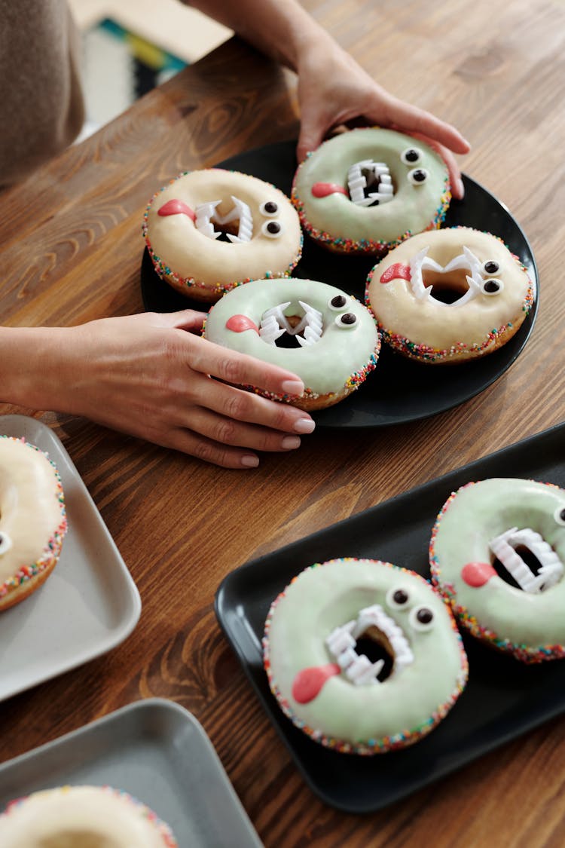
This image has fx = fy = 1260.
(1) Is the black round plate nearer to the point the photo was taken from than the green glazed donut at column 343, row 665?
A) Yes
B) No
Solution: B)
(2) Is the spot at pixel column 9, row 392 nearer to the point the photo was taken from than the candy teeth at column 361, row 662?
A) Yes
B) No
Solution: B)
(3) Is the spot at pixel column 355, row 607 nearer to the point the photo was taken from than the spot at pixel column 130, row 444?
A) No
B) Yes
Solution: B)
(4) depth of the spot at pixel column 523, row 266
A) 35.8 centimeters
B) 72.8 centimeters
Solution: B)
